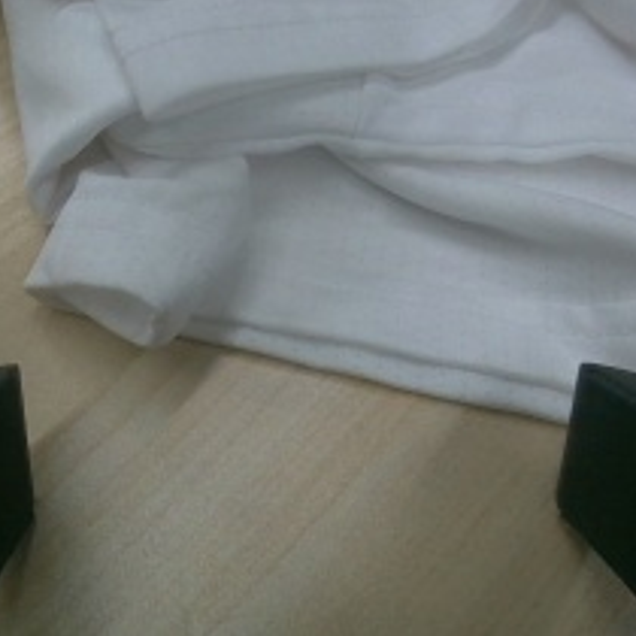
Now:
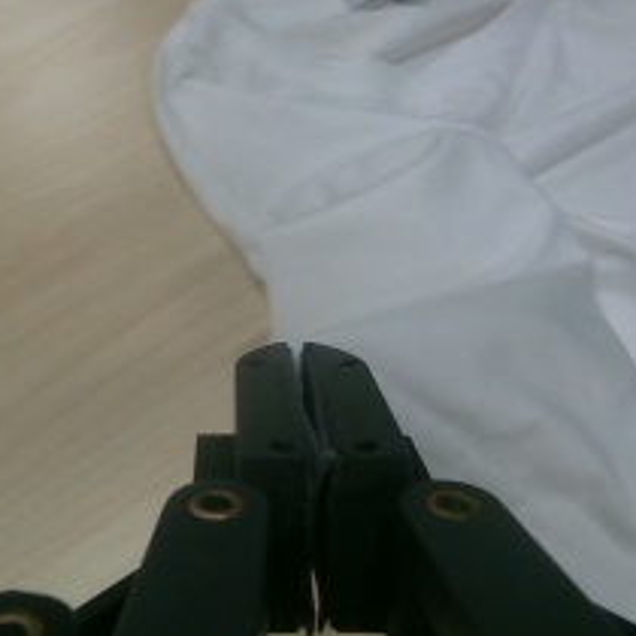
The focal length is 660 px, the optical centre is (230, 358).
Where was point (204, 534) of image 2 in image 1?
on the gripper
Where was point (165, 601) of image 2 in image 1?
on the gripper
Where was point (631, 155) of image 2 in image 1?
out of view
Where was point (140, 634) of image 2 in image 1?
on the gripper
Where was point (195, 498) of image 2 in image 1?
on the gripper
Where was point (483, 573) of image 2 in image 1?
on the gripper
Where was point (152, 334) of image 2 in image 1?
out of view
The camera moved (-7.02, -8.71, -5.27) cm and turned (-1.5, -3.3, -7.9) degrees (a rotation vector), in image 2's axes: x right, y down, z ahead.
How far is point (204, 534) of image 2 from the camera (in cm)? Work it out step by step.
Match in image 1: it moves with the camera, so can't triangulate
Depth by eye ≈ 6.7 cm
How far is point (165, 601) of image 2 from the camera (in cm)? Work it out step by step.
Match in image 1: it moves with the camera, so can't triangulate
Depth by eye ≈ 5.8 cm
